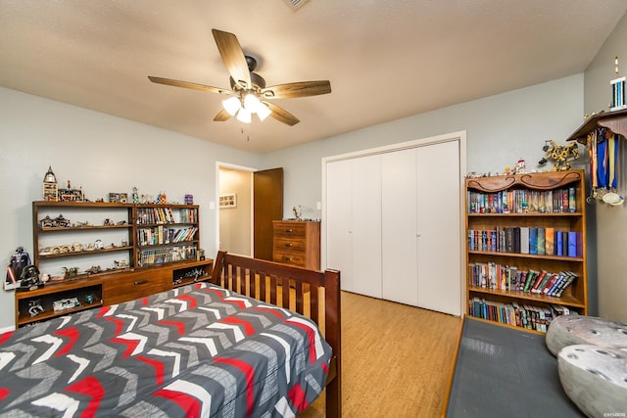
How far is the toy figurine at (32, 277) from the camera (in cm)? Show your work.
Opposite edges: (31, 264), (31, 290)
True size: about 24.1 cm
Size in pixels = 290 - 264 = 26 px
Focal length: about 230 px
Depth = focal length * true size / size in pixels = 230 * 24.1 / 26 = 213.2 cm
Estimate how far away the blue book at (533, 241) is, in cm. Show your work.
Opposite edges: (533, 227), (533, 254)
True size: about 24.5 cm
Size in pixels = 254 - 227 = 27 px
Depth = focal length * true size / size in pixels = 230 * 24.5 / 27 = 208.7 cm
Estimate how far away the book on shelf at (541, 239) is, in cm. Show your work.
Opposite edges: (541, 227), (541, 254)
True size: about 24.6 cm
Size in pixels = 254 - 227 = 27 px
Depth = focal length * true size / size in pixels = 230 * 24.6 / 27 = 209.6 cm
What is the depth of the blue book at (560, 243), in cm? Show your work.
Opposite edges: (559, 230), (559, 256)
True size: about 21.7 cm
Size in pixels = 256 - 230 = 26 px
Depth = focal length * true size / size in pixels = 230 * 21.7 / 26 = 192.0 cm
